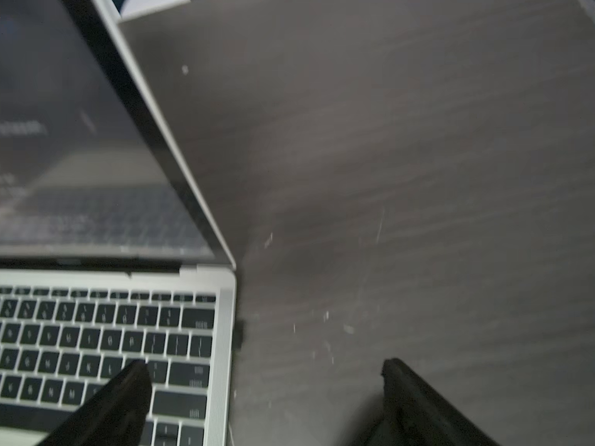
- whats closer to the camera the spot at (144,280) or the spot at (458,50)
= spot at (144,280)
- whats closer to the camera the spot at (219,352) or the spot at (254,222)
= spot at (219,352)
- whats closer to the camera the spot at (557,244) or the spot at (462,388)
= spot at (462,388)
- What's the straight distance from the wireless mouse receiver at (240,334) over to the laptop at (194,275)? Answer in cm. Roughly is fine.
= 6
- Tell me how far into the scene the wireless mouse receiver at (240,334) sits, measured from the camera. Answer in cm. Roughly is fine.
= 20
- So is the spot at (514,428) further from the camera than 40cm, would you say? (Y/N)
= N
- how far between the spot at (219,352) and the spot at (254,222)
Answer in cm. Roughly is fine.
= 10
- For this image, determine the depth of the laptop at (194,275). Answer in cm. Roughly is fine.
= 21
